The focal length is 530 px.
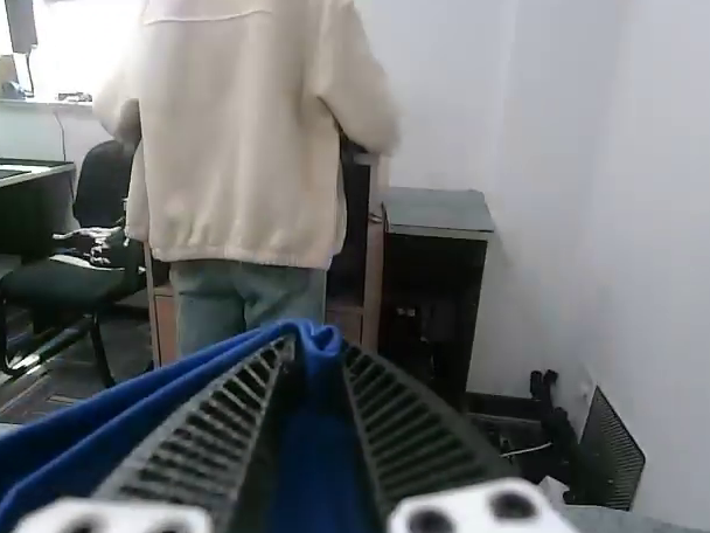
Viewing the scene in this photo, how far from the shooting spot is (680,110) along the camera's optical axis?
1.065 m

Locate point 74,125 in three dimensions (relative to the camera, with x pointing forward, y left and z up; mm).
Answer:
(2152, 1146, 575)

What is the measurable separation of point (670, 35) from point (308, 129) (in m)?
0.800

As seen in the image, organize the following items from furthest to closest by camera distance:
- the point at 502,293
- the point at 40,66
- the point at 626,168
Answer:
1. the point at 40,66
2. the point at 502,293
3. the point at 626,168

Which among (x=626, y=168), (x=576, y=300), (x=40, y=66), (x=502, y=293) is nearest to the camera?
(x=626, y=168)

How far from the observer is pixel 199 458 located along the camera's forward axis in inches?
3.42

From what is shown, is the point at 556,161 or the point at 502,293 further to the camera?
the point at 502,293

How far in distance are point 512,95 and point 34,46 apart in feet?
5.985

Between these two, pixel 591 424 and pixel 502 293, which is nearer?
pixel 591 424

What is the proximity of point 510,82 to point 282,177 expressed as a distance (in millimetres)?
999

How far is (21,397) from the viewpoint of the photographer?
1.774 m

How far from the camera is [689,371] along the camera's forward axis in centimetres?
98.9

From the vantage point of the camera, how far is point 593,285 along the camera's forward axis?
141.6cm

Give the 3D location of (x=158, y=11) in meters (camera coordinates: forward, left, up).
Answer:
(0.859, 0.321, 0.416)

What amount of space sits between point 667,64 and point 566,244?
60.4 centimetres

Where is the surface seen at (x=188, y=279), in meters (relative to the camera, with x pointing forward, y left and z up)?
(1.035, 0.326, -0.026)

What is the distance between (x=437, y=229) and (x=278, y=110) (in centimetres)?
68.8

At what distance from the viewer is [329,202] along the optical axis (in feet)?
3.160

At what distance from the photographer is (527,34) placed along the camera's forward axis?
155.4 centimetres

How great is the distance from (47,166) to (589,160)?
6.586 feet

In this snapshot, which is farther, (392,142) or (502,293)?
(502,293)

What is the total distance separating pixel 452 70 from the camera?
64.57 inches

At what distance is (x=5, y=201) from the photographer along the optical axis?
7.014 ft
